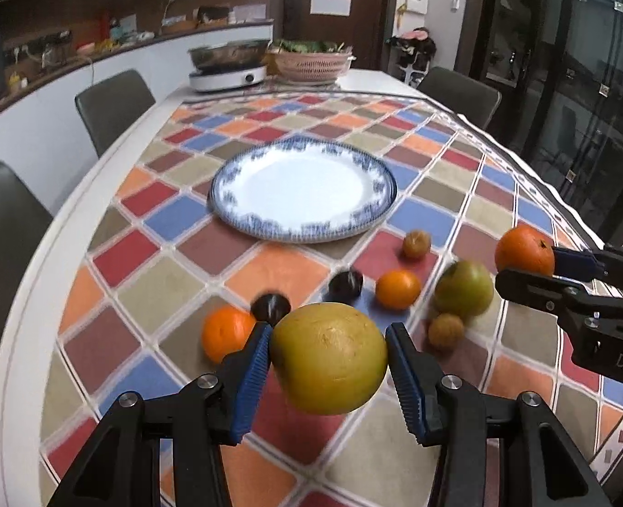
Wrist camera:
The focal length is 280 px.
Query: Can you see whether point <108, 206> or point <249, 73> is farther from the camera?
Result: Point <249, 73>.
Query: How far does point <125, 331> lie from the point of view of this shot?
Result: 18.9 cm.
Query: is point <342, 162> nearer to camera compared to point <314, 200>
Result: No.
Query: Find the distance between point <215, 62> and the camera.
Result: 64.1 cm.
